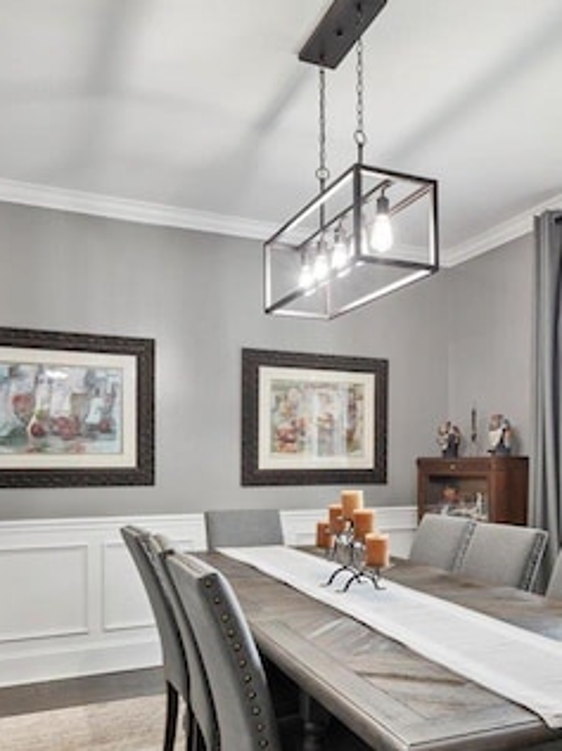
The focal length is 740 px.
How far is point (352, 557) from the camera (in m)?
2.992
